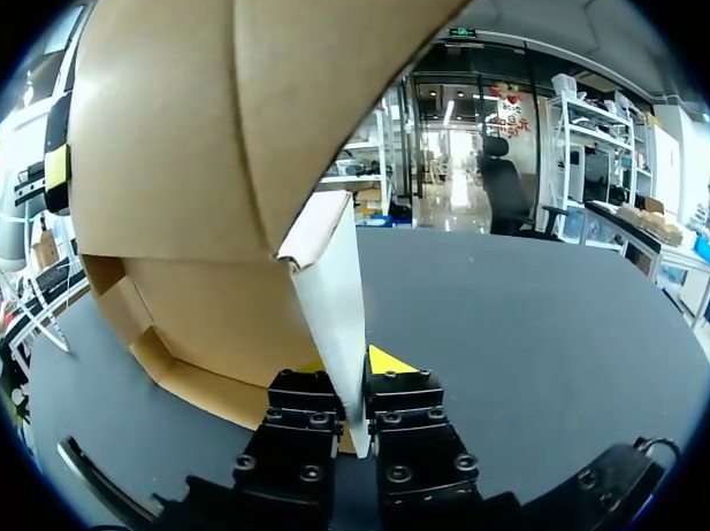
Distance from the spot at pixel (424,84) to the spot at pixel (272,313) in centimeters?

393.6

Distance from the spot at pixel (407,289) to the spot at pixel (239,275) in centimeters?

21.0

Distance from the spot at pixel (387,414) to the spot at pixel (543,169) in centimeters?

323.3

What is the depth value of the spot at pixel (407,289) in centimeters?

27.4

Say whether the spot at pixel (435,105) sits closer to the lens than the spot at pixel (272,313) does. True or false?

false

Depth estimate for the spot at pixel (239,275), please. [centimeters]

9.7

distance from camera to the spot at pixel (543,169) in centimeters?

207.1

